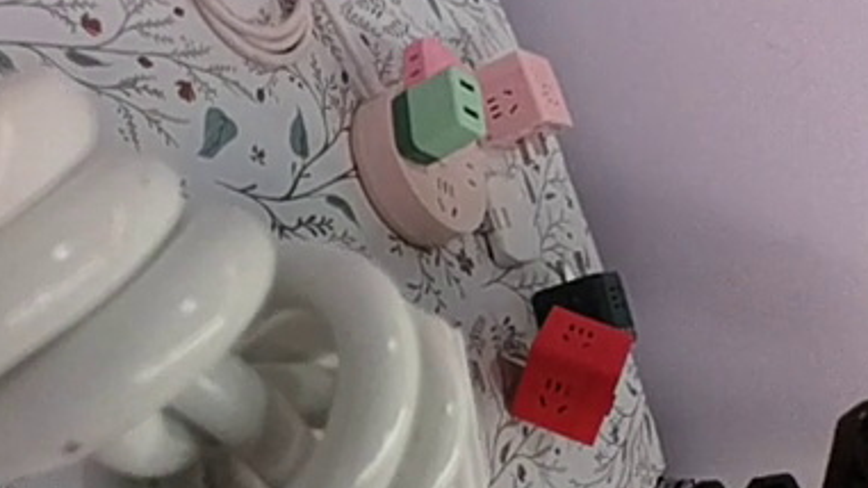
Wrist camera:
By true physical size, the smaller of the red plug and the green cube seen at column 440, row 117 is the green cube.
Along the image's vertical axis, the red plug is displaced from the pink cube seen at column 527, row 106 in this direction: down.
To sit at the horizontal centre of the frame, the red plug should move left.
The way the red plug must go, vertically in the frame, to land at the green cube seen at column 440, row 117 is up.
